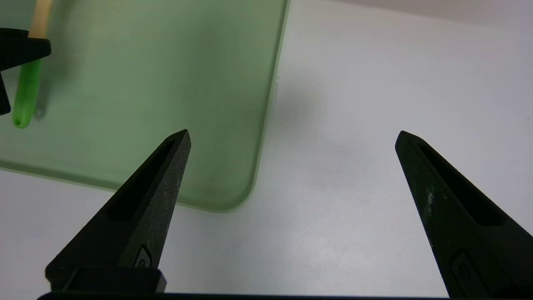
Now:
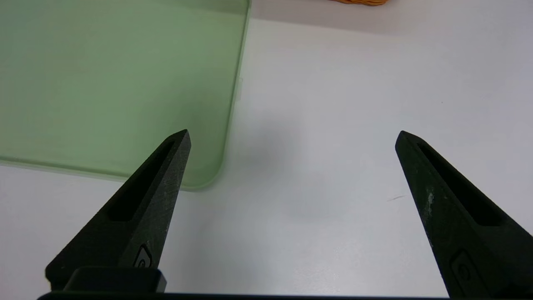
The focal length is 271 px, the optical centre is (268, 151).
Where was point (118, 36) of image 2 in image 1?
[127, 15]
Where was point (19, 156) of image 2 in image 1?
[27, 160]
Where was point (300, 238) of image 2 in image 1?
[336, 268]
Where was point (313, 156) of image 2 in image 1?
[359, 177]
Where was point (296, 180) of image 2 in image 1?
[337, 204]
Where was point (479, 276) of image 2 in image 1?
on the gripper
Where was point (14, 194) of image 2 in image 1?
[28, 202]
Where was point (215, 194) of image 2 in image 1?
[243, 215]
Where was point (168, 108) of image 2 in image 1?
[189, 111]
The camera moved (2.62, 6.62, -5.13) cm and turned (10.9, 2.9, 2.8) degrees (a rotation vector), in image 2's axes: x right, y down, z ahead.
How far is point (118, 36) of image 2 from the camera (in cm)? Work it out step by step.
In image 1: (127, 15)
Lens distortion: small
Without the rotation = (127, 15) rotated by (-10.9, -2.9, -2.8) degrees = (115, 79)
Disparity in y = 79 − 36 = 43 px
Pixels from centre = 79 − 151 = -72 px
Depth = (focal length × move down − pixels from centre × move ahead) / disparity = (271 × 6.62 − (-72) × (-5.13)) / 43 = (1794.02 − 369.36) / 43 = 1424.66 / 43 = 33.1 cm
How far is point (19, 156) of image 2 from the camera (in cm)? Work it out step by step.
In image 1: (27, 160)
Lens distortion: small
Without the rotation = (27, 160) rotated by (-10.9, -2.9, -2.8) degrees = (-5, 228)
Disparity in y = 228 − 156 = 72 px
Pixels from centre = 228 − 151 = 77 px
Depth = (focal length × move down − pixels from centre × move ahead) / disparity = (271 × 6.62 − 77 × (-5.13)) / 72 = (1794.02 − (-395.01)) / 72 = 2189.03 / 72 = 30.4 cm
